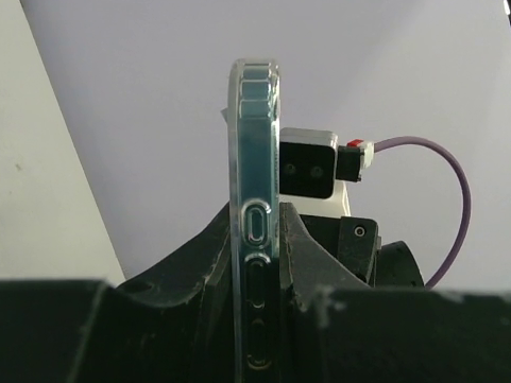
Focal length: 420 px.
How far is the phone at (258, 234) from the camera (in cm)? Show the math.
Real span ≈ 1.0 cm
Opposite edges: (230, 235), (278, 234)
Apparent span = √((278 - 230)² + (235 - 234)²) = 48 px
Distance from the camera = focal length · real span / apparent span = 420 · 1.0 / 48 = 8.8 cm
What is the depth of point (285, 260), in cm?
9.1
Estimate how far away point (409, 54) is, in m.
0.857
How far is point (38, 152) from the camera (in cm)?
70.4
